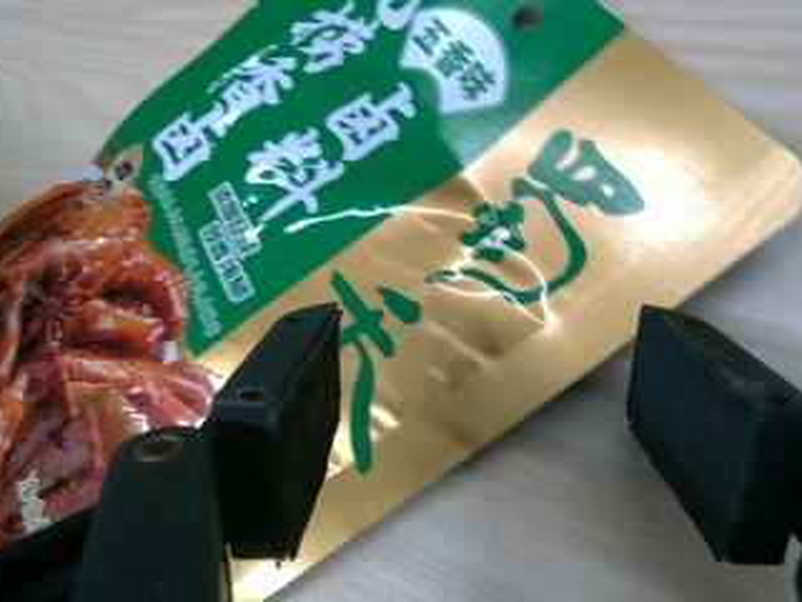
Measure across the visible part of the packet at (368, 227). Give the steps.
Physical size: about 20.2 cm
Edge pixels: (5, 498), (631, 33)
Apparent size = sqrt((631 - 5)^2 + (498 - 33)^2) = 780 px
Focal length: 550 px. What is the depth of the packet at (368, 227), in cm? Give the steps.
Depth = focal length * physical size / apparent size = 550 * 20.2 / 780 = 14.2 cm
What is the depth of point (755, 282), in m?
0.115
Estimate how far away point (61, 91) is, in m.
0.209
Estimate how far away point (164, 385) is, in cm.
13.9
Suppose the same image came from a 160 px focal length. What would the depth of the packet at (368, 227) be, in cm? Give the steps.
Depth = focal length * physical size / apparent size = 160 * 20.2 / 780 = 4.1 cm
